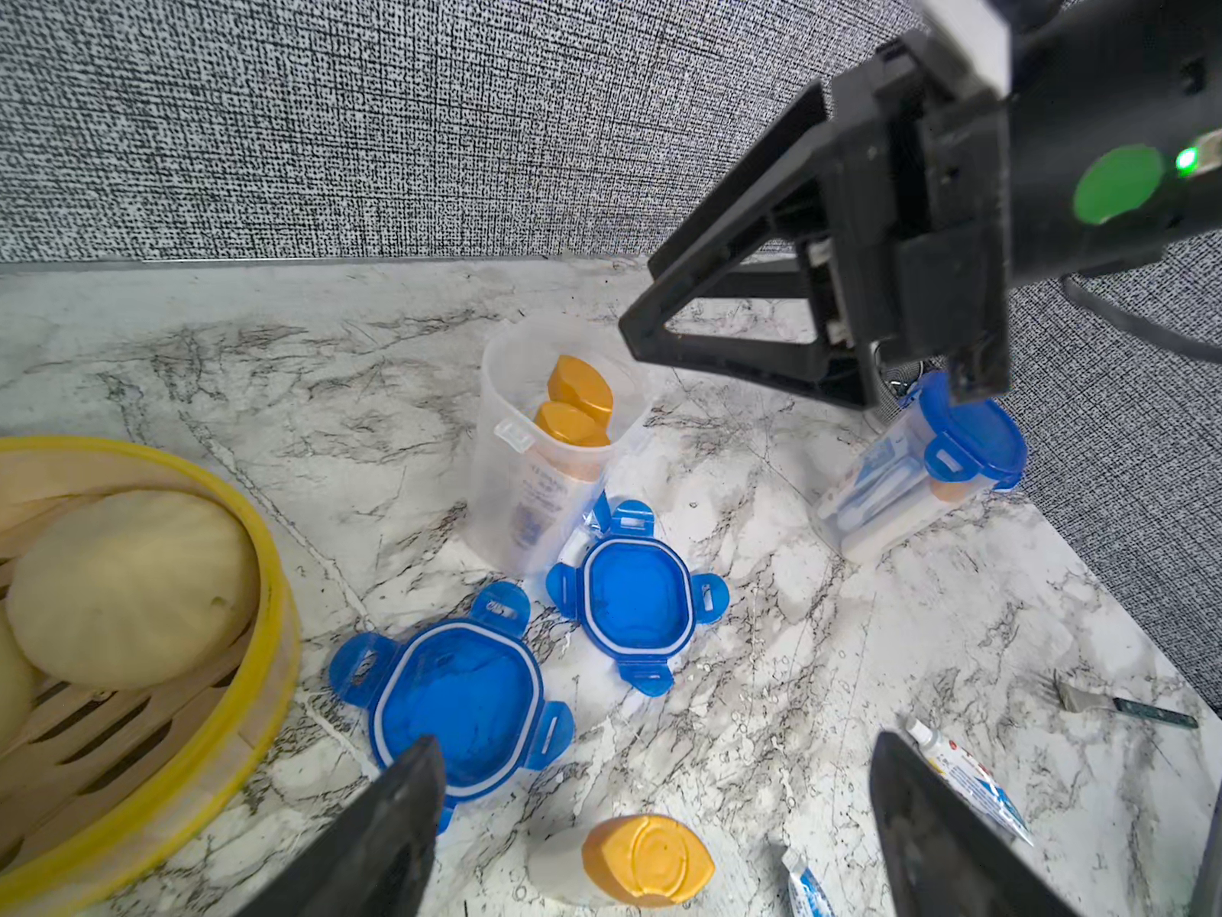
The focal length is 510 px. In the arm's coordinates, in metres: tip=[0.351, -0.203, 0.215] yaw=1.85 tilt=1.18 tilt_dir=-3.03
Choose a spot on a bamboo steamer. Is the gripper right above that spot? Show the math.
Bamboo steamer: at (123, 769)
Where the gripper would land: (485, 846)
Error right in the picture ≈ -0.141 m
Error up in the picture ≈ 0.019 m
Picture right, in the arm's axes = (cos(yaw), sin(yaw)) = (cos(1.85), sin(1.85)) = (-0.276, 0.961)
Picture up, in the arm's axes = (-sin(yaw), cos(yaw)) = (-0.961, -0.276)
Move = error right * picture right + error up * picture up = -0.141 * (-0.276, 0.961) + 0.019 * (-0.961, -0.276) = (0.021, -0.141) m
New position = tip + move = (0.351, -0.203) + (0.021, -0.141) = (0.372, -0.344) m
Distance to move = sqrt(0.021^2 + (-0.141)^2) = 0.143 m
Lined up (within 0.02 m)? 0.143 >= 0.02, so no
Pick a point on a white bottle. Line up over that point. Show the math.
White bottle: at (638, 861)
Where the gripper would land: (485, 846)
Error right in the picture ≈ 0.032 m
Error up in the picture ≈ -0.010 m
Picture right, in the arm's axes = (cos(yaw), sin(yaw)) = (cos(1.85), sin(1.85)) = (-0.276, 0.961)
Picture up, in the arm's axes = (-sin(yaw), cos(yaw)) = (-0.961, -0.276)
Move = error right * picture right + error up * picture up = 0.032 * (-0.276, 0.961) + (-0.010) * (-0.961, -0.276) = (0.001, 0.034) m
New position = tip + move = (0.351, -0.203) + (0.001, 0.034) = (0.352, -0.169) m
Distance to move = sqrt(0.001^2 + 0.034^2) = 0.034 m
Lined up before moving (within 0.02 m)? 0.034 >= 0.02, so no
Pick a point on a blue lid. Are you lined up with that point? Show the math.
Blue lid: at (978, 444)
Where the gripper would land: (485, 846)
Error right in the picture ≈ 0.257 m
Error up in the picture ≈ 0.200 m
Picture right, in the arm's axes = (cos(yaw), sin(yaw)) = (cos(1.85), sin(1.85)) = (-0.276, 0.961)
Picture up, in the arm's axes = (-sin(yaw), cos(yaw)) = (-0.961, -0.276)
Move = error right * picture right + error up * picture up = 0.257 * (-0.276, 0.961) + 0.200 * (-0.961, -0.276) = (-0.263, 0.192) m
New position = tip + move = (0.351, -0.203) + (-0.263, 0.192) = (0.088, -0.011) m
Distance to move = sqrt((-0.263)^2 + 0.192^2) = 0.326 m
Lined up (within 0.02 m)? 0.326 >= 0.02, so no
